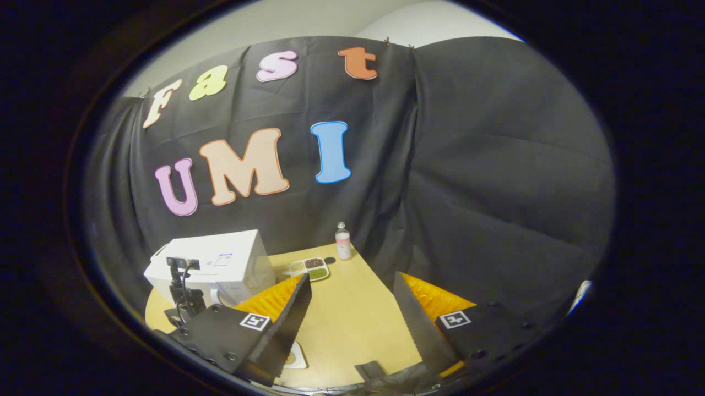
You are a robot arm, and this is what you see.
Give me the depth of pixel (435, 315). [cm] From where the picture was taken, pixel (435, 315) is about 7.5 centimeters away.
distance camera pixel (231, 285)
[cm] The range from the camera to pixel (231, 285) is 29.1 centimeters.
Pixel (386, 150) and pixel (235, 126): which of them is farther from the lens? Checking pixel (386, 150) against pixel (235, 126), the farther from the camera turns out to be pixel (386, 150).
